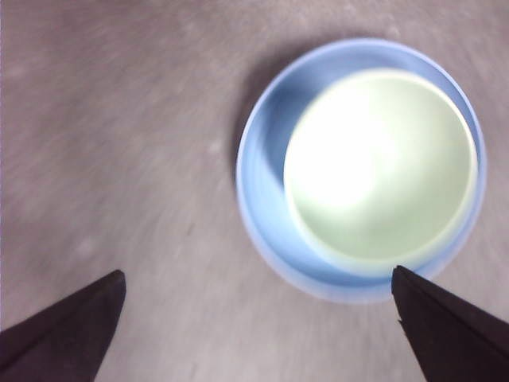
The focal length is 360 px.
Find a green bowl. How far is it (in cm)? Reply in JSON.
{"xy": [380, 159], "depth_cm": 29.8}
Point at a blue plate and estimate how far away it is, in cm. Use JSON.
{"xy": [273, 231], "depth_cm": 28.6}
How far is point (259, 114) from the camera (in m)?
0.27
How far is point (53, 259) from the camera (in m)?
0.28
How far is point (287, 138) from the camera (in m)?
0.28
